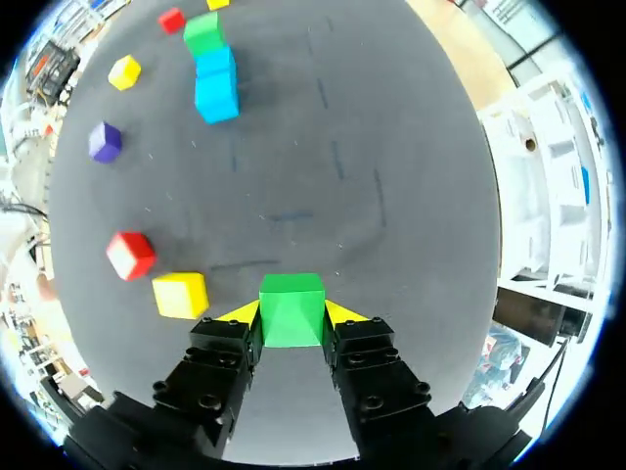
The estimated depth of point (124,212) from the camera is 6.0 inches.
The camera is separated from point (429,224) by 6.3 inches.
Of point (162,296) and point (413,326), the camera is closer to point (162,296).
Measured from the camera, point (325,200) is 6.2 inches away.
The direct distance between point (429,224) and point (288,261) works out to 5.1 inches.
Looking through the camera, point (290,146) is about 6.1 inches away.
